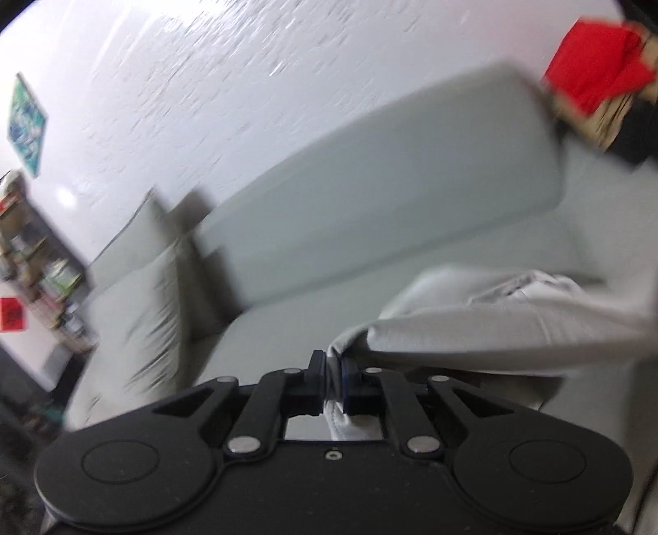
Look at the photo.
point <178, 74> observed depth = 55.5 centimetres.
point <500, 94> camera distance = 37.5 centimetres.
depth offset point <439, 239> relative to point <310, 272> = -15.9 centimetres.
